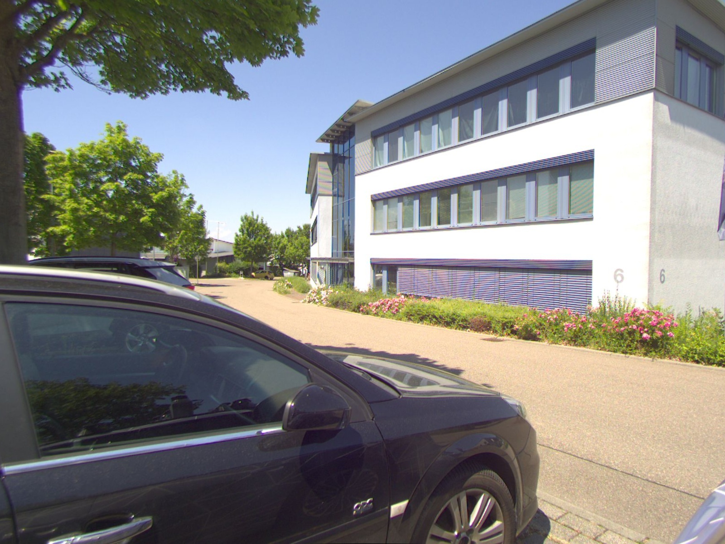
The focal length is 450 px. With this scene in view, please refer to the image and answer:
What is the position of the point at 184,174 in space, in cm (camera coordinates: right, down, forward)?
(-1568, -824, 3974)

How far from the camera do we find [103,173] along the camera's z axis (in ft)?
78.6

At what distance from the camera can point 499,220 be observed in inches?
651

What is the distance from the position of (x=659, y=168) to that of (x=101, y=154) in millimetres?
23220

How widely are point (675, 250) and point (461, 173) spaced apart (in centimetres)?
790

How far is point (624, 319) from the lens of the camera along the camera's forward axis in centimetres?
918

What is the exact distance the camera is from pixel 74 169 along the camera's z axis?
21640 millimetres

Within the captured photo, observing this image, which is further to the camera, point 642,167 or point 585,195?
point 585,195

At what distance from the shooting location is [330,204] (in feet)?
107

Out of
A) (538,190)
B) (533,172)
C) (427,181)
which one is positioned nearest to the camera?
(533,172)

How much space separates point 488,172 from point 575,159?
3.58 meters

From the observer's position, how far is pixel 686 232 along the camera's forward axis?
13.0 metres

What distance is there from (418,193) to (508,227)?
5602 mm

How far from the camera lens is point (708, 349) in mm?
7836

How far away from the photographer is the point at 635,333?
8.88 metres

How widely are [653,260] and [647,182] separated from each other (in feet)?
6.76

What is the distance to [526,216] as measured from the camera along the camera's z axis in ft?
51.1

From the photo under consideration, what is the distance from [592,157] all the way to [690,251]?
3.86 metres

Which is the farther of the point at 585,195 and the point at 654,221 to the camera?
the point at 585,195

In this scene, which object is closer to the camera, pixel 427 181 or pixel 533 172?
pixel 533 172

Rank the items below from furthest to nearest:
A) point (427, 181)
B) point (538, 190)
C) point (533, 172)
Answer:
point (427, 181), point (538, 190), point (533, 172)

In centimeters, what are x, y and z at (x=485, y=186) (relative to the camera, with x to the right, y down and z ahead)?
(471, -314, 1714)

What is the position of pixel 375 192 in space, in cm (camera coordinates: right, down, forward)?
(71, -397, 2329)
